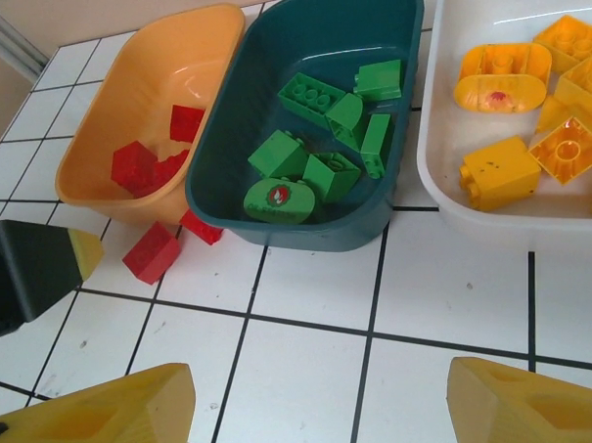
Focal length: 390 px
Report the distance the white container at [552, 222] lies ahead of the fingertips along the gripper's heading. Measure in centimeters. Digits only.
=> 11.3
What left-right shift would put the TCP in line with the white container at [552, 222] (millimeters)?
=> right 122
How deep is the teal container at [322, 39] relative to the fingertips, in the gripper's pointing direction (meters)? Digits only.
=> 0.365
